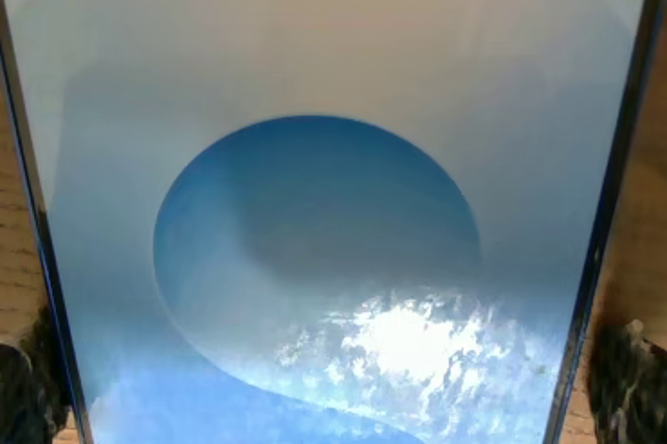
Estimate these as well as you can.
How far does the phone located at (325, 40) sit from the gripper fingertips? -> The fingertips are 5.4 cm from the phone located at (325, 40).
